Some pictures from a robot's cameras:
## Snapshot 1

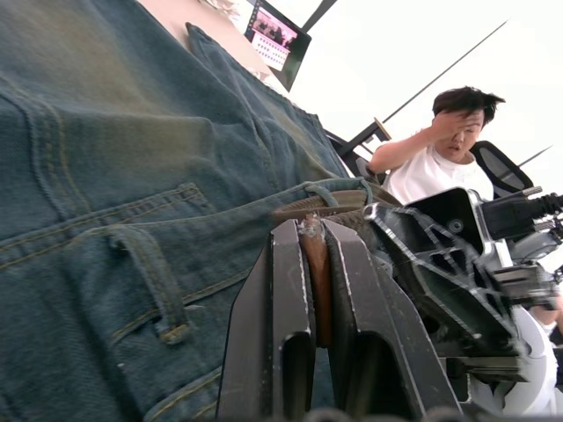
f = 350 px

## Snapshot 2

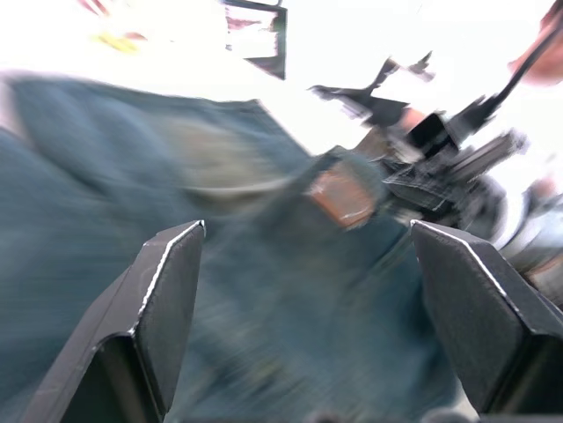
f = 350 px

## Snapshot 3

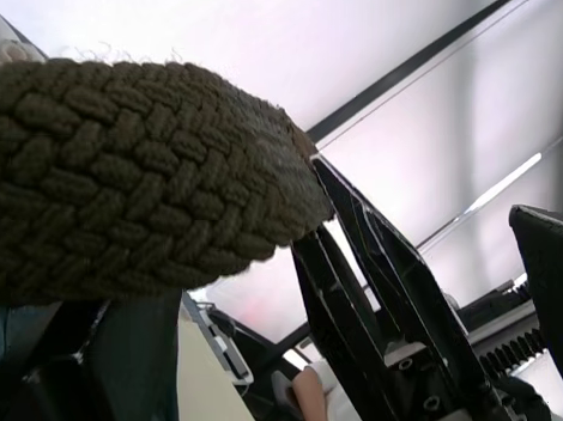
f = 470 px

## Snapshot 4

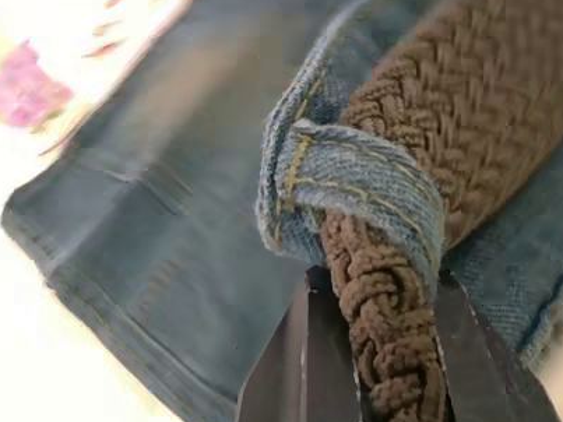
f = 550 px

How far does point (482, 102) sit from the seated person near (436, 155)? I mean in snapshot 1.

About 19.1 centimetres apart.

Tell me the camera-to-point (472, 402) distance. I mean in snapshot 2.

Maybe 7.3 centimetres.

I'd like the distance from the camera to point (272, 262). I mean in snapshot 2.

About 22.2 centimetres from the camera.

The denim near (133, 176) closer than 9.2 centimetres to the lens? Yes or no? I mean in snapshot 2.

no

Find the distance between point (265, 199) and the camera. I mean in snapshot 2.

It's roughly 27.4 centimetres from the lens.

